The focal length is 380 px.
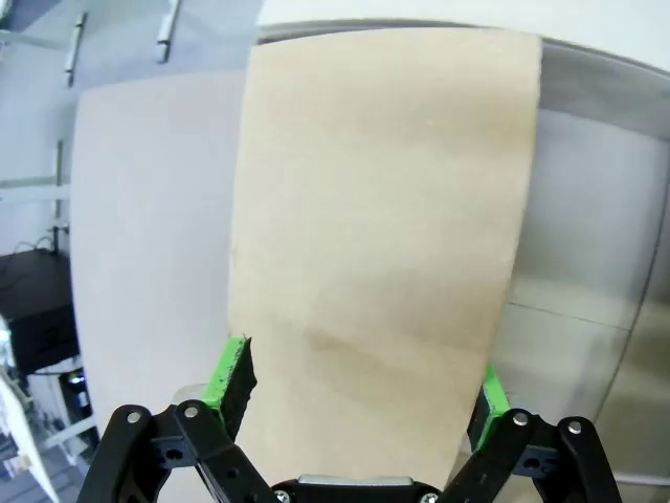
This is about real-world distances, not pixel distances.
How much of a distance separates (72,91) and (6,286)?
1.271m

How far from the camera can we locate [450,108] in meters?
0.114

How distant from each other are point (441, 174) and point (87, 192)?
17.41 inches

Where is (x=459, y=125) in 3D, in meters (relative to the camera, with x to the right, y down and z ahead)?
(0.040, -0.042, 0.112)

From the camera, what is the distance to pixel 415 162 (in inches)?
4.75

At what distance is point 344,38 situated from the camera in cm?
13.3

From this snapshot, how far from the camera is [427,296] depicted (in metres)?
0.121

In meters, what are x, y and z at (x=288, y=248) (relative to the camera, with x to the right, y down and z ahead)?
(-0.019, -0.003, 0.156)

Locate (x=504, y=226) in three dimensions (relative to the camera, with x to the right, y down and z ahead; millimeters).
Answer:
(51, -9, 107)

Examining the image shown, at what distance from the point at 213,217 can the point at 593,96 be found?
11.41 inches

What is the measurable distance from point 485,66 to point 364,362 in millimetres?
112

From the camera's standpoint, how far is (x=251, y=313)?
17.1 cm

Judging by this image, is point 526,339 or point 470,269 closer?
point 470,269

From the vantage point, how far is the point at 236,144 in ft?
0.948

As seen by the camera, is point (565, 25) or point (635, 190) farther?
point (635, 190)

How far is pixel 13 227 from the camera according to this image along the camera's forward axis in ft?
7.451

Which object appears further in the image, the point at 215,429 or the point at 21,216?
the point at 21,216

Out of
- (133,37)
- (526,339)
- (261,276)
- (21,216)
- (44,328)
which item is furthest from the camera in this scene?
(21,216)

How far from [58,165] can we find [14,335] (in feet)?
4.540

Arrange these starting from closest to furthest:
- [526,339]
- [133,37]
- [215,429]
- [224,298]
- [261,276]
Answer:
[215,429] → [261,276] → [526,339] → [224,298] → [133,37]

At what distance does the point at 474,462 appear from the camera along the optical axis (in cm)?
7.8

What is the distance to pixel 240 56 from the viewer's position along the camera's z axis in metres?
1.270

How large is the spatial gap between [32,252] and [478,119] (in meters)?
2.577
